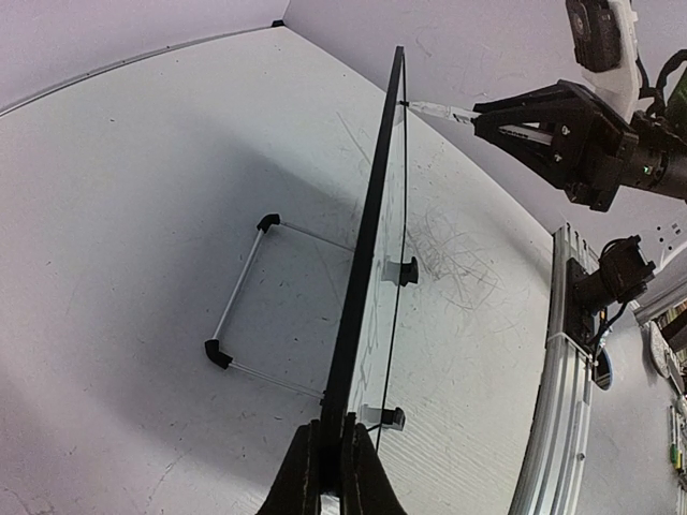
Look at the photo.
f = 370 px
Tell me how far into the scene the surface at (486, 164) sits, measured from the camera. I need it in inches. about 25.8 inches
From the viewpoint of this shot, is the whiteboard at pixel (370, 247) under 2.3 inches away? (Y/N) N
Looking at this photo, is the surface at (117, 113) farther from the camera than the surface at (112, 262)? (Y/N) Y
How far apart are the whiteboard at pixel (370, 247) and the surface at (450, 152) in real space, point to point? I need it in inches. about 22.8 inches
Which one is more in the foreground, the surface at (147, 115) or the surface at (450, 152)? the surface at (147, 115)
